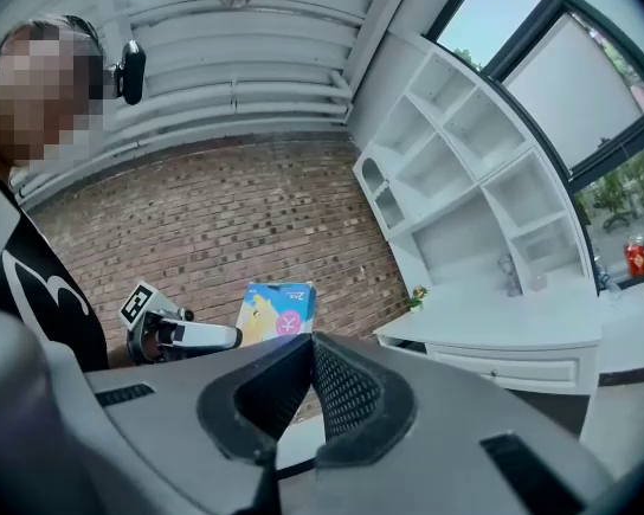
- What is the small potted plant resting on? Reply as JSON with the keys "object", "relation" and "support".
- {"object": "small potted plant", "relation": "on", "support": "white desk"}
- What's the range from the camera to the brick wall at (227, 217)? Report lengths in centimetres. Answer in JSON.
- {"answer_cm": 106.6}
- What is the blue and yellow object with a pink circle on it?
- It is a box with a colourful printed design.
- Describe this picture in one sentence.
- A wide-angle view past a gripper's dark jaws shows a person at the left, another hand-held gripper beside a colourful box, a brick surface, and a white desk with shelves near a window.
